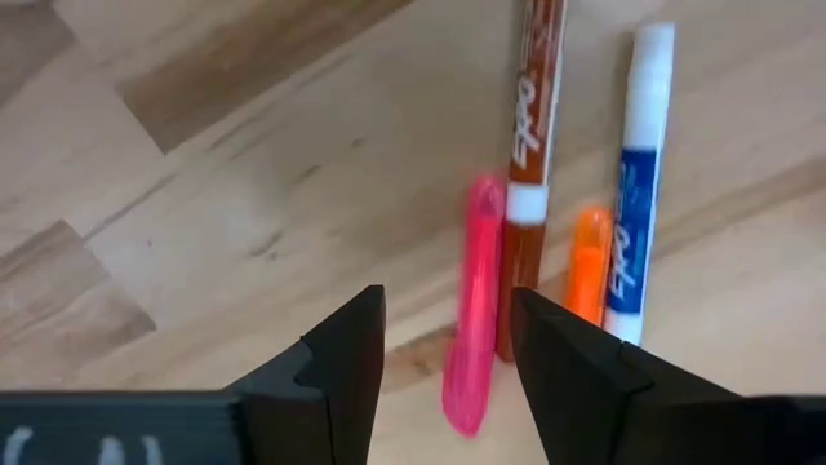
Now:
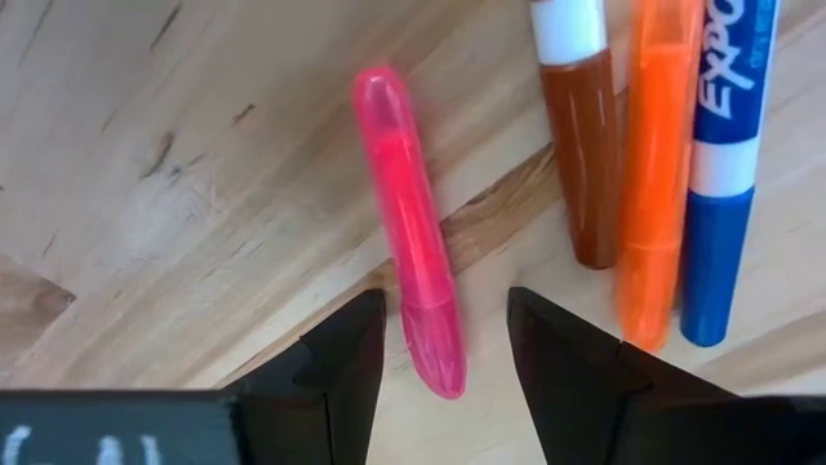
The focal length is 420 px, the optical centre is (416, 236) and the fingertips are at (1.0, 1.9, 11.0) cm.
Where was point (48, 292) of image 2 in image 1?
[139, 321]
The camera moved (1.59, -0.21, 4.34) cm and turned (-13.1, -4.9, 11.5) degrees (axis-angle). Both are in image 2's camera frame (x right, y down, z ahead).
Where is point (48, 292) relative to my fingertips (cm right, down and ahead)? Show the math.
Same point in image 1: (139, 321)
Lens distortion: small
Corrected for the turn = (139, 321) rotated by (13.1, 4.9, -11.5) degrees = (207, 268)
Disparity in x = 207 - 48 = 159 px
Pixels from centre = 207 - 416 = -209 px
Depth = (focal length * move right - pixels from centre * move ahead) / disparity = (420 * 1.59 - (-209) * 4.34) / 159 = (667.8 - (-907.06)) / 159 = 1574.86 / 159 = 9.9 cm
Right of the camera ≈ -8.9 cm
Down from the camera ≈ 1.3 cm
From the fingertips = (right, down, depth) - fingertips = (-8.9, 1.3, 9.9) - (1.0, 1.9, 11.0) = (-9.9, -0.6, -1.1) cm
If I closed now, would that point be between the fingertips? no
